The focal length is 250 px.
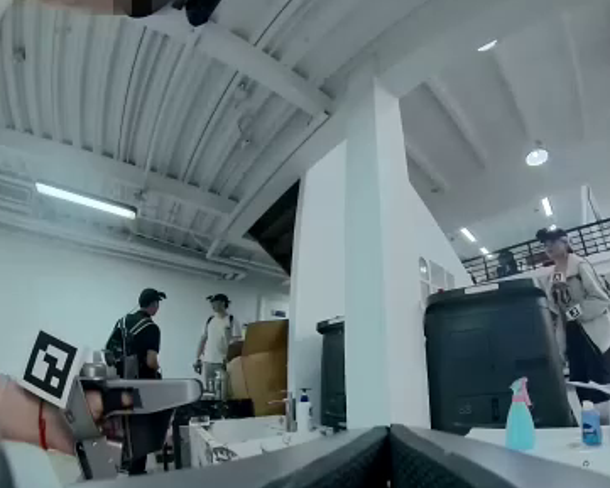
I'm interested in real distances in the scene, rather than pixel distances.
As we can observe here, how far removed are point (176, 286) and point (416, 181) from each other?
17.161 feet

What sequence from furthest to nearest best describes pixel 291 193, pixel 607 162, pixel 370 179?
pixel 607 162 > pixel 291 193 > pixel 370 179

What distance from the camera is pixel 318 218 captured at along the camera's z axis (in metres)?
2.080

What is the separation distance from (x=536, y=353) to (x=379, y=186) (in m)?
0.893

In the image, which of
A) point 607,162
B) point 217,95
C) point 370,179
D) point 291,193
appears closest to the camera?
point 370,179

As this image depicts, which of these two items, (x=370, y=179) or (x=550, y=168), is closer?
(x=370, y=179)

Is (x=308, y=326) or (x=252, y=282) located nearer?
(x=308, y=326)

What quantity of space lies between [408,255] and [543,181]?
574.7cm

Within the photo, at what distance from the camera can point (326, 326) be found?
4.627ft

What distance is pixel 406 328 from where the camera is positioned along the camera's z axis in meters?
0.807

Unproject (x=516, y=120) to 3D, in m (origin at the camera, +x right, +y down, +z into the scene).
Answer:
(3.684, -2.609, 3.674)

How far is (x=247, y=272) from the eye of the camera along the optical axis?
4.207m

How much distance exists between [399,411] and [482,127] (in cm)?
541.0

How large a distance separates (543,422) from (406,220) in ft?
3.227

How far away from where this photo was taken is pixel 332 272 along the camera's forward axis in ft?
6.419

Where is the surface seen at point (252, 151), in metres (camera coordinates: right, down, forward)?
(-0.500, -0.857, 2.477)

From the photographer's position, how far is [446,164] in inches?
195.88

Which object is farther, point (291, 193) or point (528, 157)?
point (528, 157)

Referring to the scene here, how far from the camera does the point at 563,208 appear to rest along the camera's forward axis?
4.072m

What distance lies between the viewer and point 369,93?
1.382 m

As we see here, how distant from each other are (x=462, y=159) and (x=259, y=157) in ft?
14.356

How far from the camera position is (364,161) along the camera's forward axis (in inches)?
46.08

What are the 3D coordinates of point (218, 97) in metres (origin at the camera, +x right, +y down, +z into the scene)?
(-0.704, -1.134, 1.994)
